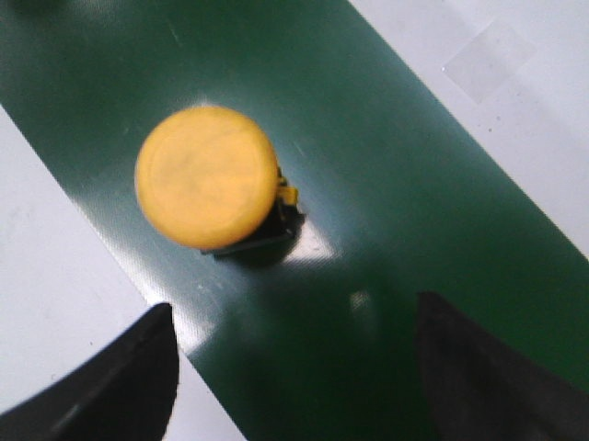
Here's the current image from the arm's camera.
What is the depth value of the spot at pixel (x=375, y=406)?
17.7 centimeters

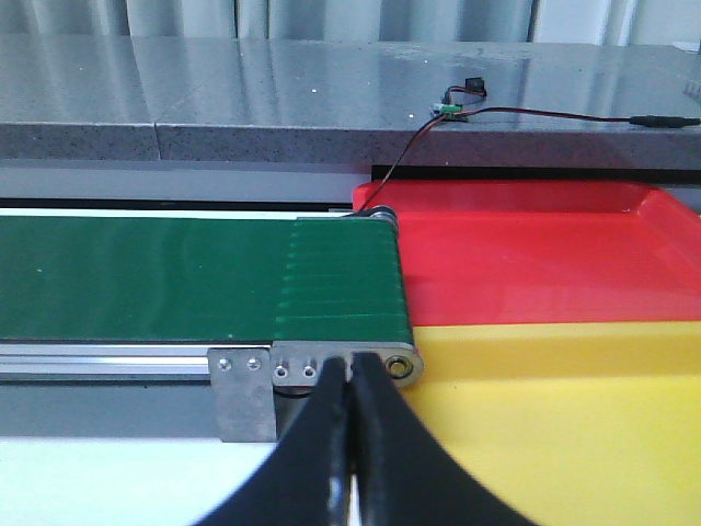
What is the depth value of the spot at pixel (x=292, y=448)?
7.8 centimeters

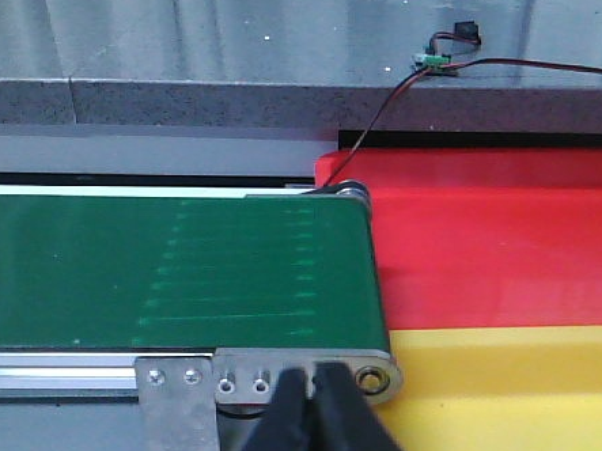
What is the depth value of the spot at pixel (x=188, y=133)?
58.0 centimeters

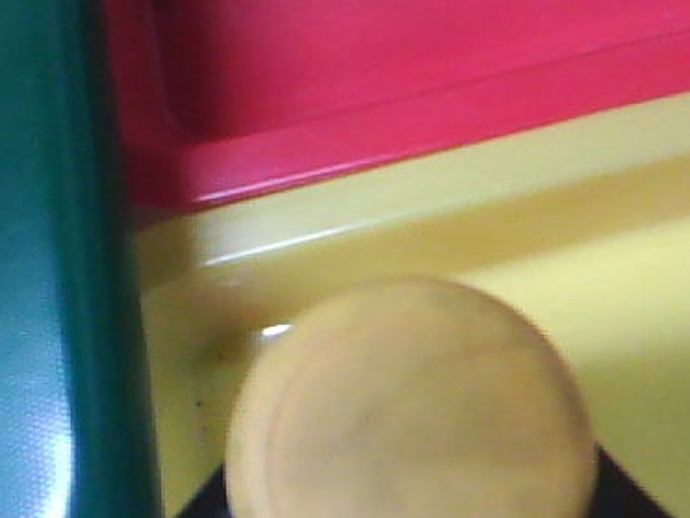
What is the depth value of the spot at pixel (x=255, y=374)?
9.5 centimeters

